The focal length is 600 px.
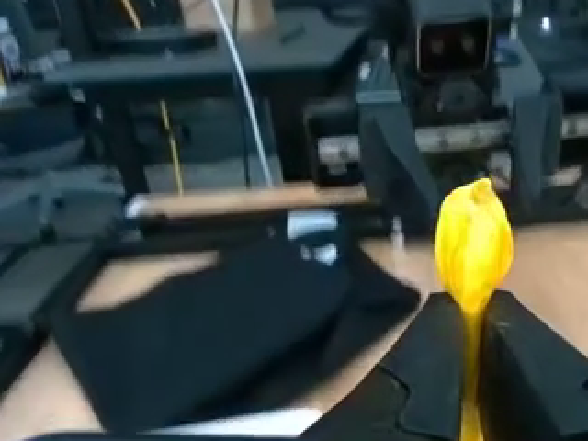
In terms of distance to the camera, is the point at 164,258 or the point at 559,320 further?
the point at 164,258

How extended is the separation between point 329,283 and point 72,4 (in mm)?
738

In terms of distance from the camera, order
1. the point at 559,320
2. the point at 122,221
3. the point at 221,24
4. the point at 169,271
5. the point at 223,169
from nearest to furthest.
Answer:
the point at 559,320, the point at 169,271, the point at 122,221, the point at 221,24, the point at 223,169

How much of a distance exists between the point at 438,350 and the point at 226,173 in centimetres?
307.8

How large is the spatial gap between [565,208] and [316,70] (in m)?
0.449

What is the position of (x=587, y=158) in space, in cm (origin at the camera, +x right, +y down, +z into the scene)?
(18.7, -3.9, 35.4)

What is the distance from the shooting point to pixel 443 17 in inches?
12.63

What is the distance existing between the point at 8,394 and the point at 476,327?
0.489 meters

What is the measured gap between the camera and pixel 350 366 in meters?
0.456

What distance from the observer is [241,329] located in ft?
1.586

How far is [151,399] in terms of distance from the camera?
437mm

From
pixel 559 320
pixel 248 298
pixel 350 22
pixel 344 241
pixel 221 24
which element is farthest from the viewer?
pixel 350 22

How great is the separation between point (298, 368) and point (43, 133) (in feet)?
9.517

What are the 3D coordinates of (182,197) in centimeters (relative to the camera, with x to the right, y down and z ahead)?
(-13.9, -3.0, 81.0)

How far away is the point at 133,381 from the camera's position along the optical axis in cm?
46.4

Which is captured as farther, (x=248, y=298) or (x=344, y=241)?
(x=344, y=241)

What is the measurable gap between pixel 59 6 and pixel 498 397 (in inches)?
42.42

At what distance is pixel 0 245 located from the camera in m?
2.909

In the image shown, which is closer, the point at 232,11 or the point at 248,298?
the point at 248,298

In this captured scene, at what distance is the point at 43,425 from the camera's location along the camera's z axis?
1.499ft

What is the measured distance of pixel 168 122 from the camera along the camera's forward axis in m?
2.433

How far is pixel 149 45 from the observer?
1044mm

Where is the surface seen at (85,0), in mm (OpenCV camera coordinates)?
(-325, -350, 1016)
